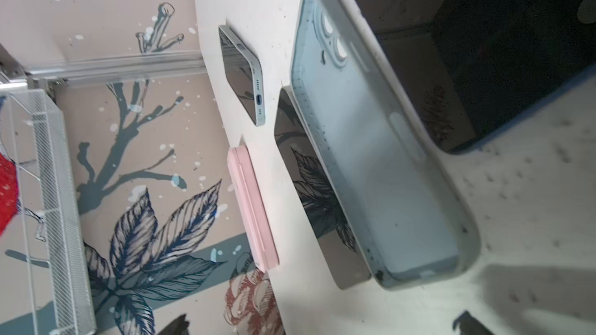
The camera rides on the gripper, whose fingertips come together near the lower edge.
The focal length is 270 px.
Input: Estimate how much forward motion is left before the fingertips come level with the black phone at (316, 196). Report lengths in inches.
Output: Only counting the approach direction, the black phone at (316, 196) is forward of the fingertip plane by 5 inches.
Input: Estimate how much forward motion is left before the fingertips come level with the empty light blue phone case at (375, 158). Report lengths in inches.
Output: Only counting the approach direction, the empty light blue phone case at (375, 158) is forward of the fingertip plane by 3 inches.
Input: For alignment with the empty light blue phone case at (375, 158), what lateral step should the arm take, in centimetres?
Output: The side offset from the fingertips to the empty light blue phone case at (375, 158) works out to 3 centimetres to the right.
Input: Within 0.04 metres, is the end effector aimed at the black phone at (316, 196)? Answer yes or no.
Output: yes
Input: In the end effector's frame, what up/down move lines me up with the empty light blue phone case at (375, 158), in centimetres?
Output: For the arm to point straight at the empty light blue phone case at (375, 158), its up/down shift in the end effector's frame is 3 centimetres up.
